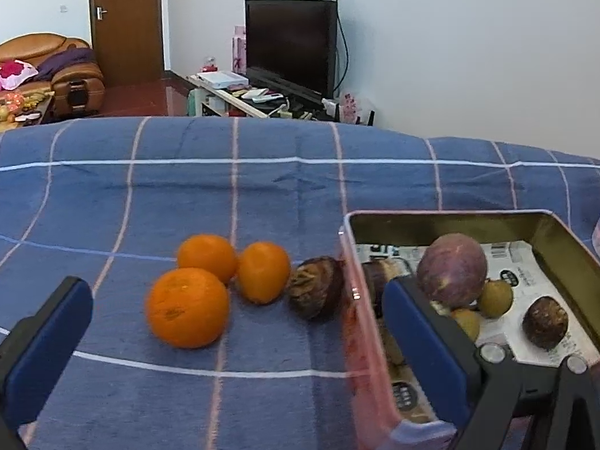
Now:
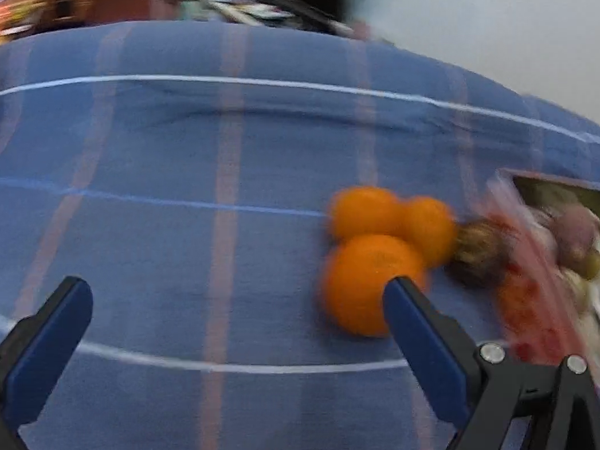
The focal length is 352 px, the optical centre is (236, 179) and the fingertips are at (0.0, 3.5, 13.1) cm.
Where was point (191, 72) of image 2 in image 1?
[105, 158]
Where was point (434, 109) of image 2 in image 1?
[306, 167]
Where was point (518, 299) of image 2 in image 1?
[348, 328]
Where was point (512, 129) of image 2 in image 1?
[402, 173]
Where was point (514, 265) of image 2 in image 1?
[347, 297]
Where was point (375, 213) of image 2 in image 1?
[205, 255]
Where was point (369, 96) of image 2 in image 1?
[241, 163]
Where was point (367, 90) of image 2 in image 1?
[239, 160]
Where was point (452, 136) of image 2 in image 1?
[331, 189]
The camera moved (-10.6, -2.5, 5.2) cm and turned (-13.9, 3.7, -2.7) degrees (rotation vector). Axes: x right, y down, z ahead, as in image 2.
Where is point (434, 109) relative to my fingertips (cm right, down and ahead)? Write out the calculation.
In image 1: (306, 167)
Lens distortion: too large to triangulate
Depth by eye ≈ 23.1 cm
Right of the camera ≈ 15.0 cm
Down from the camera ≈ -5.2 cm
From the fingertips = (right, down, depth) − fingertips = (15.0, -5.2, 23.1) − (0.0, 3.5, 13.1) = (15.0, -8.7, 10.0) cm
Between the fingers? no
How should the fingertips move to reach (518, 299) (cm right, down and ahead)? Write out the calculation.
In image 1: (348, 328)
Lens distortion: too large to triangulate
Depth by eye ≈ 13.9 cm
Right of the camera ≈ 15.7 cm
Down from the camera ≈ 6.6 cm
From the fingertips = (right, down, depth) − fingertips = (15.7, 6.6, 13.9) − (0.0, 3.5, 13.1) = (15.7, 3.1, 0.8) cm
Between the fingers? no
